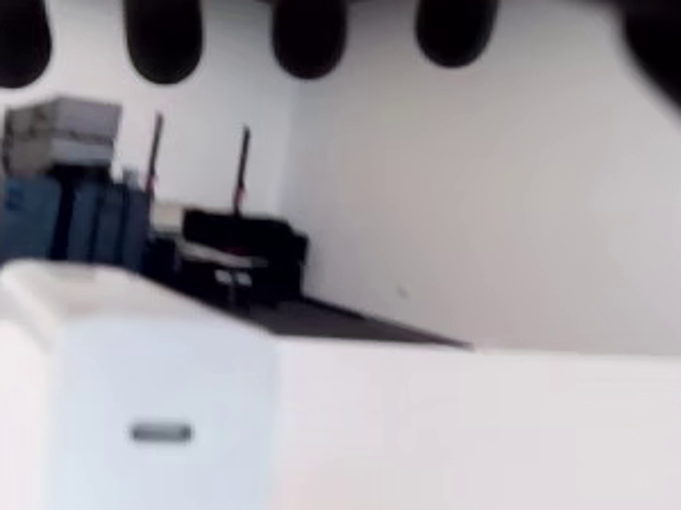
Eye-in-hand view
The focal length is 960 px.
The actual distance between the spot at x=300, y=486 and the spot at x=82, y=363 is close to 6.0 in.
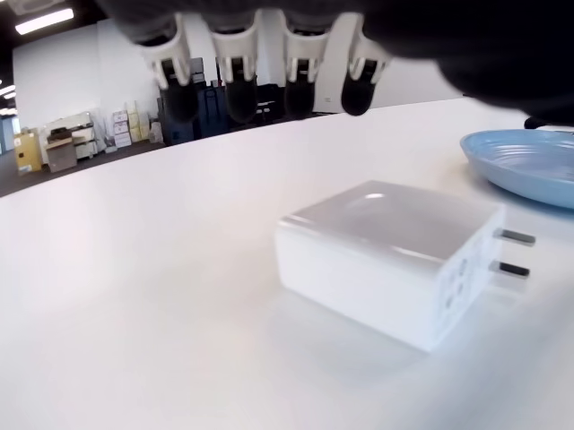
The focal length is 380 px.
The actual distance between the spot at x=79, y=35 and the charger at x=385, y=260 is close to 246.5 in.
